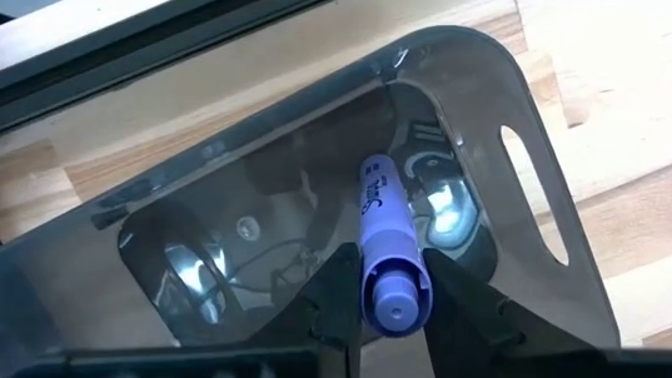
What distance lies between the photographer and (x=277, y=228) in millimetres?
207

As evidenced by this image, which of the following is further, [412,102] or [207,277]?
[207,277]

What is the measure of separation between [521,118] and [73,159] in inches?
8.65

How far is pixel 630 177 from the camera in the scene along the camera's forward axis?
0.659 feet

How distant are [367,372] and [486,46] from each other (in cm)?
18.3

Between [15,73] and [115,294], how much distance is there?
113 millimetres

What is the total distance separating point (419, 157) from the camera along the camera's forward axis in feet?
0.649

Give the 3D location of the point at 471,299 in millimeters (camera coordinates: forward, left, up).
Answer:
(74, -25, -21)

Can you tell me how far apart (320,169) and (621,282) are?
0.176 meters

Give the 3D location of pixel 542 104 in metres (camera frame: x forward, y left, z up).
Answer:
(0.194, -0.102, 0.042)

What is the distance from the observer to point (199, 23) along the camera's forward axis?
17.3 cm

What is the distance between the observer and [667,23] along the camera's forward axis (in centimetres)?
18.5

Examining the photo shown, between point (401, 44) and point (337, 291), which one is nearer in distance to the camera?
point (337, 291)

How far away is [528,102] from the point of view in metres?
0.193

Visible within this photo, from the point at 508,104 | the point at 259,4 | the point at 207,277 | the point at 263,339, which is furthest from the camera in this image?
the point at 207,277

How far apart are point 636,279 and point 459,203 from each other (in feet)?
0.368

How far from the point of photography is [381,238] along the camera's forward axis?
0.100 m

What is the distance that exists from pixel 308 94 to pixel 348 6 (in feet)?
0.144

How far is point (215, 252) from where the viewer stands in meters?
0.210

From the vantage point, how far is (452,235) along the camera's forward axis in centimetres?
20.6

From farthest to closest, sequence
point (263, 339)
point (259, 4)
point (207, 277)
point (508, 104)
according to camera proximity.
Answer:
point (207, 277) > point (508, 104) > point (259, 4) > point (263, 339)

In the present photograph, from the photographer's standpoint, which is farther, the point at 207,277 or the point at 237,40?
the point at 207,277

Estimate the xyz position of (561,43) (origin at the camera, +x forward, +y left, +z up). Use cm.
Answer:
(18.8, -10.8, 7.0)
